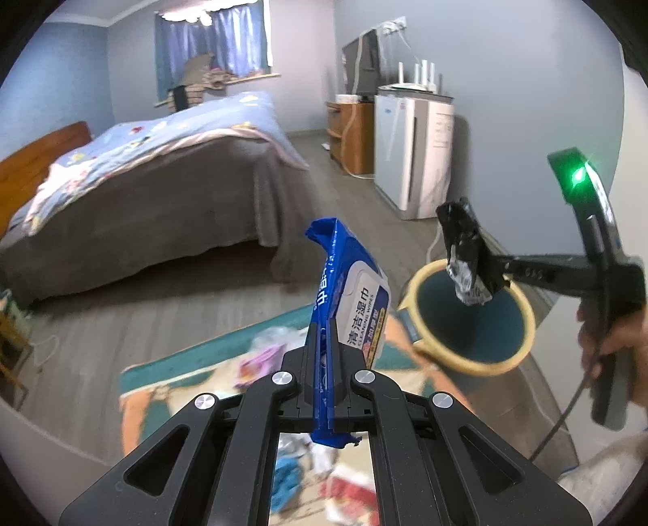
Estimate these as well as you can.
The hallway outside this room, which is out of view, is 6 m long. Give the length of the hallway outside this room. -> 6 m
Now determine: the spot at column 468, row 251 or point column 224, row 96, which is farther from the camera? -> point column 224, row 96
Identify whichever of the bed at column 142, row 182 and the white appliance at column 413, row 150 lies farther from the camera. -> white appliance
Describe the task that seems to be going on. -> Litter is apparently being picked up from the floor with hand-held grippers and put in a bin.
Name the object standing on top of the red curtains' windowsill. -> The curtains at the window are blue, not red, and some bundled fabric appears to be piled by the sill.
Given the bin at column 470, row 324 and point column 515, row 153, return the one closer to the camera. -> bin at column 470, row 324
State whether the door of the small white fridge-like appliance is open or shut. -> Its door is shut.
